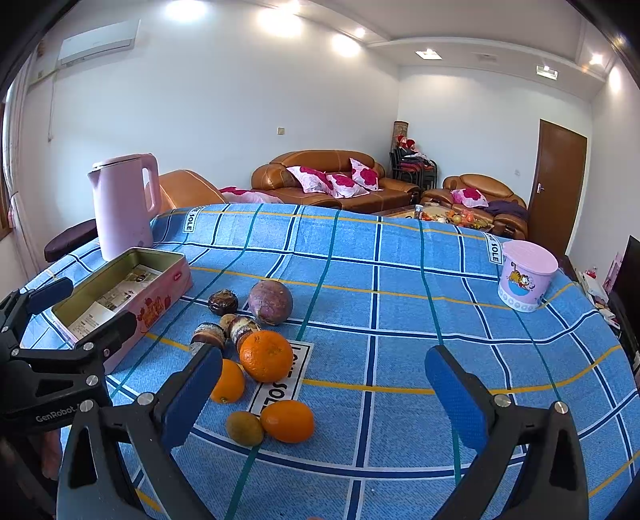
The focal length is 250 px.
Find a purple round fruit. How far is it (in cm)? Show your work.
Pixel: (270, 301)
Edge pixels: (255, 284), (285, 320)
Size in the image = √((285 − 255)² + (320 − 284)²) = 47 px
Physical size ≈ 5.0 cm
Distance from the camera = focal length × physical size / size in the image = 250 × 5.0 / 47 = 26.6 cm
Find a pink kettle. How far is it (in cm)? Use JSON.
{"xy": [122, 204], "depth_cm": 35.2}
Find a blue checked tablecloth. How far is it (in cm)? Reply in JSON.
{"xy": [400, 304], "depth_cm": 30.6}
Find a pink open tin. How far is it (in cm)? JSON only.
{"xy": [160, 296], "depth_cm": 25.8}
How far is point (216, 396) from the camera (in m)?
0.16
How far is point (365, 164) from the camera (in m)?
3.17
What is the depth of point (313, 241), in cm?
42.0
